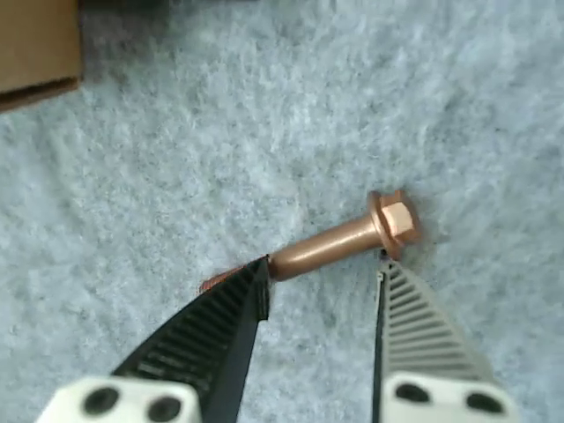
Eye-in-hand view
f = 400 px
- How far does the camera sit from the spot at (x=174, y=23), in centimeters? Number only.
= 9.4
- How far does the camera sit from the spot at (x=84, y=170), in centimeters? Number only.
= 11.1
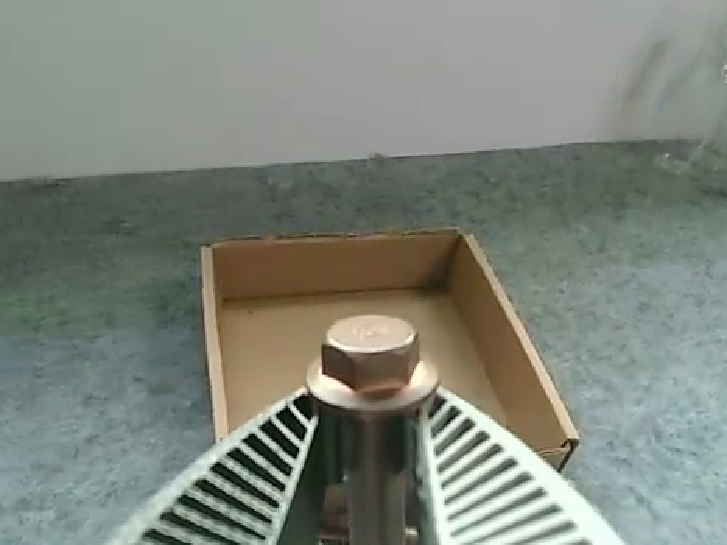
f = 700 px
- How far does the camera sit from the spot at (x=218, y=168), in centimeters? Number only.
= 52.7
- How far does the camera sit from the spot at (x=456, y=319), in centimeters? Number only.
= 41.3
